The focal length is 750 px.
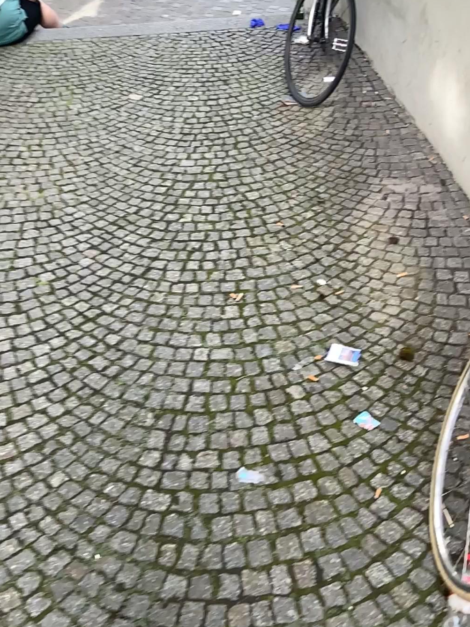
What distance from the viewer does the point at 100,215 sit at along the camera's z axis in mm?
3128

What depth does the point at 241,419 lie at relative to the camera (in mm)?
2190

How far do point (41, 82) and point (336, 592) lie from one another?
3.61 meters

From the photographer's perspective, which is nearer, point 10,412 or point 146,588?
point 146,588

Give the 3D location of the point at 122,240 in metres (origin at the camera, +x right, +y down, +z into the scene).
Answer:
(-0.45, -0.29, 2.97)

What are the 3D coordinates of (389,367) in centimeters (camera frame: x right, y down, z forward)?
(48, 16, 233)

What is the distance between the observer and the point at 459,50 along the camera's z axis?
295cm

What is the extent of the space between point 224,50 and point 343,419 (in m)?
3.22

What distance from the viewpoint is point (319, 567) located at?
1.80 m

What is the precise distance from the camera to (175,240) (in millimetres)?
2964

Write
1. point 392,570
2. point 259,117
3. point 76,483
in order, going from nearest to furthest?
point 392,570
point 76,483
point 259,117

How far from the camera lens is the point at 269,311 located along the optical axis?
2.58m

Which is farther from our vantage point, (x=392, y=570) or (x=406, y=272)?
(x=406, y=272)

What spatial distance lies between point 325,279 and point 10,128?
2092 millimetres

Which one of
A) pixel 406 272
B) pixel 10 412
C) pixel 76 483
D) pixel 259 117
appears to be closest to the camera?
pixel 76 483

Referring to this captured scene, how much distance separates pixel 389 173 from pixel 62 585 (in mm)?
2244

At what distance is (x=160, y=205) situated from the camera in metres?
3.19

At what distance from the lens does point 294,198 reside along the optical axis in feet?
10.5

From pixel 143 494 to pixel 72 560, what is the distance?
24cm

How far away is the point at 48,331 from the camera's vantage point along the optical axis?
2526mm

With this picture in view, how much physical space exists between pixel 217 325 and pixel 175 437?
51 centimetres

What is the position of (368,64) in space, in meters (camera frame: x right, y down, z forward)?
(0.77, -1.43, 4.23)

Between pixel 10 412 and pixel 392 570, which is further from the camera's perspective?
pixel 10 412
